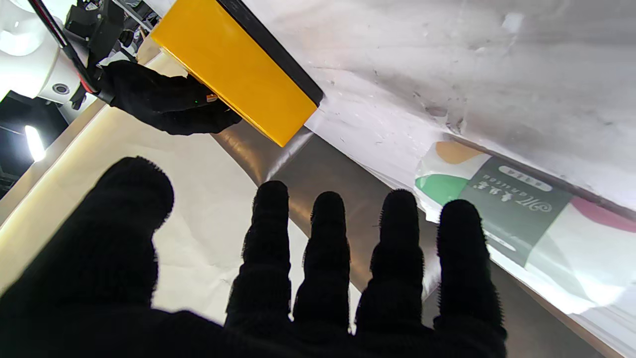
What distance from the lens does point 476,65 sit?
11.5cm

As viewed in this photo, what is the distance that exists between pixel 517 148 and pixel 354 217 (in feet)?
1.329

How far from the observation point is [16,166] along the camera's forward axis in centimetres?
262.4

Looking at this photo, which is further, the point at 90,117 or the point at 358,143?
the point at 90,117

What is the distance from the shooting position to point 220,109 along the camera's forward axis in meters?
0.368

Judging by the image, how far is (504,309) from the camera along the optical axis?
42.6 cm

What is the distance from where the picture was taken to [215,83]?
0.257 m

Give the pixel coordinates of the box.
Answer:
(238, 69)

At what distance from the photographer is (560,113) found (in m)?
0.105

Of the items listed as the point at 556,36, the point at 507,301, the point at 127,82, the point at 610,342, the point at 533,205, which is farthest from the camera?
the point at 507,301

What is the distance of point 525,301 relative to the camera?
1.388 ft

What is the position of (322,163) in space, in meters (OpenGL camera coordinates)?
(0.016, 0.043, -0.596)

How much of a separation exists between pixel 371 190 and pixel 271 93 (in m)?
0.324

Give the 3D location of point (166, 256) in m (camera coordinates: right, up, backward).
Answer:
(-0.352, -0.173, -0.639)

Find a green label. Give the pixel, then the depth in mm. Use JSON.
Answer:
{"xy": [516, 213], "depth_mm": 140}

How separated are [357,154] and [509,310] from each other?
34.7 centimetres

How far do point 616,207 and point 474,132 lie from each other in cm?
7.2

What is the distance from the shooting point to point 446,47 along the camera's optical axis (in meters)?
0.119

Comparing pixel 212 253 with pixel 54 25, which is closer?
pixel 54 25
